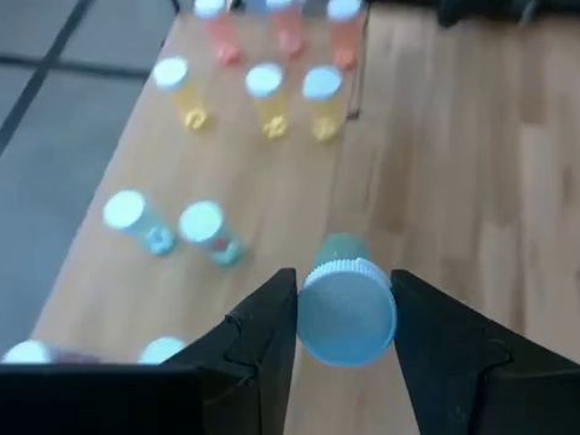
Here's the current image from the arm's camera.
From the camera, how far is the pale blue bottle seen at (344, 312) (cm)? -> Close to 9.5 cm.
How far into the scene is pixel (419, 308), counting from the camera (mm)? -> About 81 mm from the camera.
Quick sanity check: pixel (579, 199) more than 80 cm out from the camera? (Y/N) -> N
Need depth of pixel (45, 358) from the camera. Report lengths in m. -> The camera is 0.225 m from pixel (45, 358).
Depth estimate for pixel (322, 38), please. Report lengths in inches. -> Around 14.9 in.
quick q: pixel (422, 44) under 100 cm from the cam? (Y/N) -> Y
